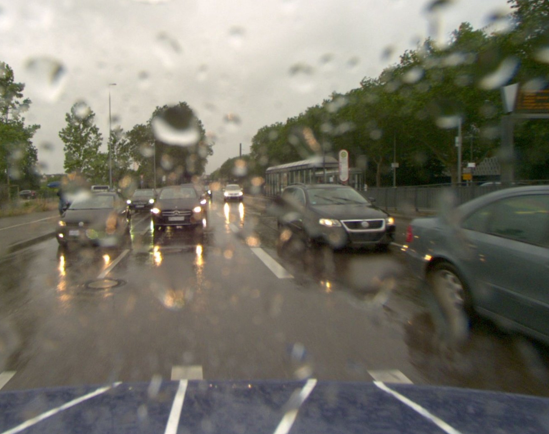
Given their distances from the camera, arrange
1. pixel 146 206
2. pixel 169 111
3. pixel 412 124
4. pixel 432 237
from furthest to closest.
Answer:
pixel 169 111
pixel 412 124
pixel 146 206
pixel 432 237

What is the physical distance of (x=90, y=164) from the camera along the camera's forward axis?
28991mm

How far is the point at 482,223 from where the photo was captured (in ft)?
13.9

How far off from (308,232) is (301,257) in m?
0.58

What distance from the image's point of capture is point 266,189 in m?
43.2

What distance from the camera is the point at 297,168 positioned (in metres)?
31.0

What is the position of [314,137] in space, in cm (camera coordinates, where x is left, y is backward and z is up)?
(-715, -7766, 1572)

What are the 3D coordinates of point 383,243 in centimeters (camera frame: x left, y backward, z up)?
(-201, -823, -49)

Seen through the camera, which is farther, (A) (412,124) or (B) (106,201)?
(A) (412,124)

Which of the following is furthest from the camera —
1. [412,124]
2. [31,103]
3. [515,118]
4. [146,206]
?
[412,124]

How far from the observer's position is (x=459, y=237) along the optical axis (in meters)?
4.50

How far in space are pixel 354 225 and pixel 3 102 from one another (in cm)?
1928

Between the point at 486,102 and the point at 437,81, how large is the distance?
5.98 metres

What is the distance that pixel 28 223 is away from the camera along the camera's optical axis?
1403 cm

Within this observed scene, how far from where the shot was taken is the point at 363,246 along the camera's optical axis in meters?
8.24

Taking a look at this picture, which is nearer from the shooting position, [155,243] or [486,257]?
[486,257]

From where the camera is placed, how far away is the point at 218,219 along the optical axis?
17.6m

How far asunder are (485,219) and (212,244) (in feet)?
24.0

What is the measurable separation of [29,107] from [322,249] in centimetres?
1814

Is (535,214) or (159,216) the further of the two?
(159,216)

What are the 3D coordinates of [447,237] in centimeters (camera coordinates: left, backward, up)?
(-174, -459, -20)

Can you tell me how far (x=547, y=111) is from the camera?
466 inches

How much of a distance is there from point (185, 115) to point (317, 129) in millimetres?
26451
